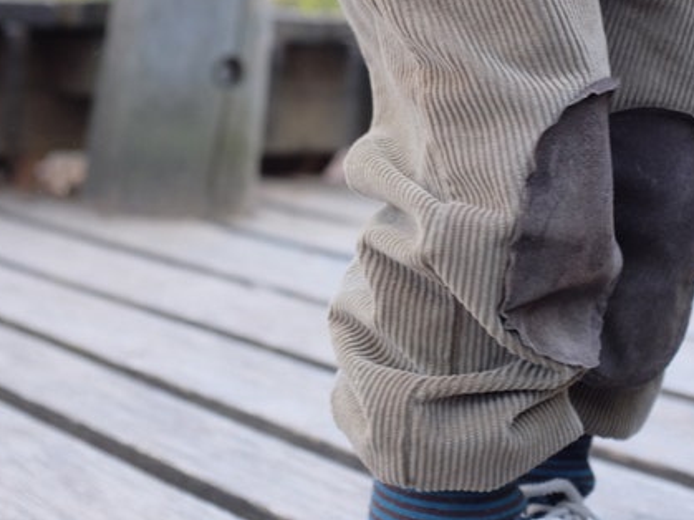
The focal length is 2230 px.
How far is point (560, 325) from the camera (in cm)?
92.5
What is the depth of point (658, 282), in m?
1.03
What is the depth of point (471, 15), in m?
0.93
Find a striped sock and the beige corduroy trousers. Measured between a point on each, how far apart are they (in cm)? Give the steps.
Striped sock: at (436, 514), depth ~ 97.8 cm
Beige corduroy trousers: at (519, 24), depth ~ 92.1 cm
Difference in the image plane ~ 21.7 cm
Depth difference = 97.8 - 92.1 = 5.7 cm
Total distance = sqrt(difference in the image plane**2 + depth difference**2) = sqrt(21.7**2 + 5.7**2) = 22.4 cm
